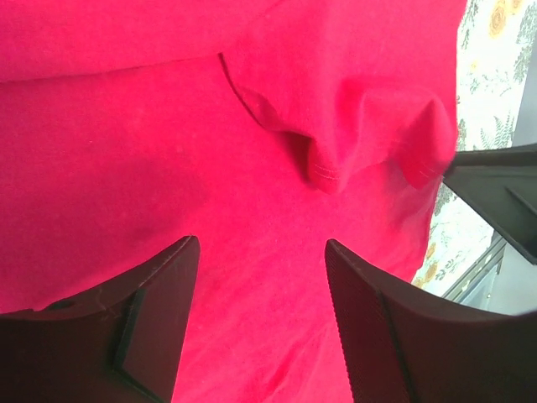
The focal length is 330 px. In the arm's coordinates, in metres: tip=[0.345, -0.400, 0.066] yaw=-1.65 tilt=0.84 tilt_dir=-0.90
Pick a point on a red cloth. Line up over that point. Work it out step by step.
Red cloth: at (327, 96)
Where the gripper would land: (210, 216)
Gap right in the picture ~ 0.068 m
Gap up in the picture ~ 0.063 m
Picture right, in the arm's axes = (cos(yaw), sin(yaw)) = (cos(-1.65), sin(-1.65)) = (-0.079, -0.997)
Picture up, in the arm's axes = (-sin(yaw), cos(yaw)) = (0.997, -0.079)
Move = gap right * picture right + gap up * picture up = 0.068 * (-0.079, -0.997) + 0.063 * (0.997, -0.079) = (0.057, -0.073) m
New position = tip + move = (0.345, -0.400) + (0.057, -0.073) = (0.402, -0.473) m
Length of the move = sqrt(0.057**2 + (-0.073)**2) = 0.093 m
Lined up to begin with (within 0.02 m)? 0.093 >= 0.02, so no
